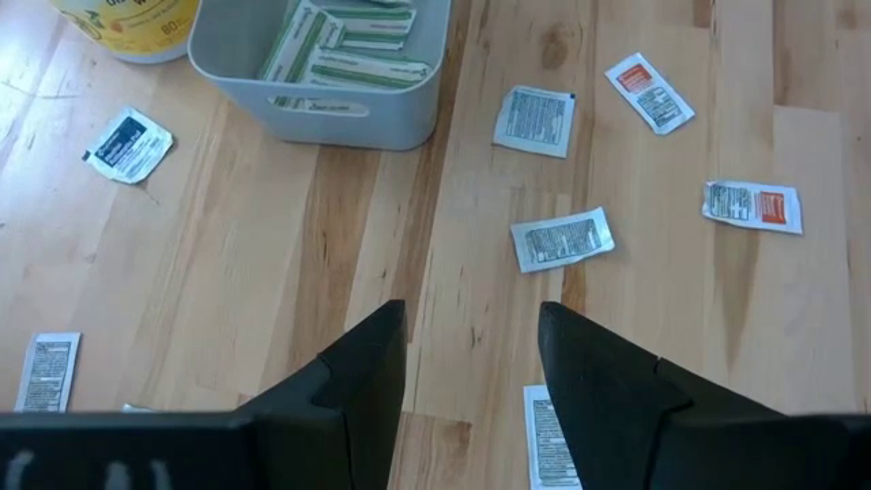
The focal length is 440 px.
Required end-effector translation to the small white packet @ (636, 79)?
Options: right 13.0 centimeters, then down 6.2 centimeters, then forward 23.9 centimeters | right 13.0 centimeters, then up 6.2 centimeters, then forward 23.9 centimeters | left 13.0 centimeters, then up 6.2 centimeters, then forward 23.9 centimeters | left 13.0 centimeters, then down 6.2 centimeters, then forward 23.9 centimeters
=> right 13.0 centimeters, then up 6.2 centimeters, then forward 23.9 centimeters
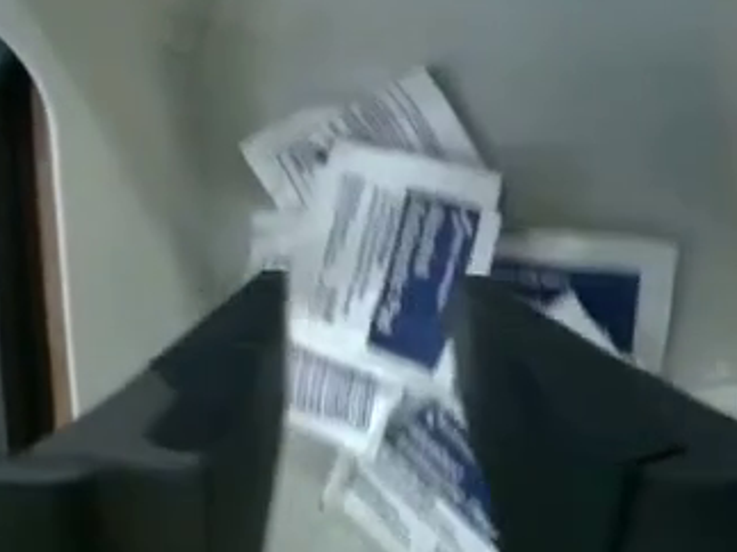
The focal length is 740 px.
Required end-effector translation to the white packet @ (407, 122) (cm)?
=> Right 1.2 centimeters, then up 1.0 centimeters, then forward 7.5 centimeters.
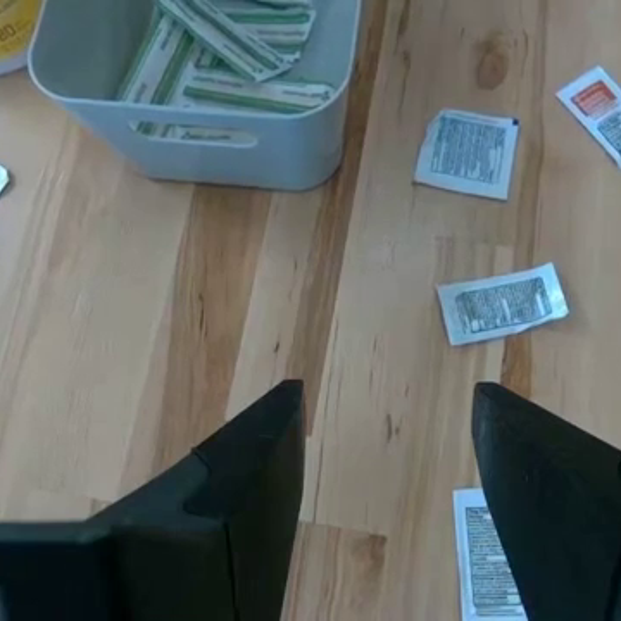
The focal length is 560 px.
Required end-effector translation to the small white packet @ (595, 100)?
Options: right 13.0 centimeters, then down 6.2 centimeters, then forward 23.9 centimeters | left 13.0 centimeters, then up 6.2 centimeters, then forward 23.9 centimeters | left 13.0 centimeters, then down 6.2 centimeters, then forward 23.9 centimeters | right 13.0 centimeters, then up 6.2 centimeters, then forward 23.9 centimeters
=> right 13.0 centimeters, then up 6.2 centimeters, then forward 23.9 centimeters
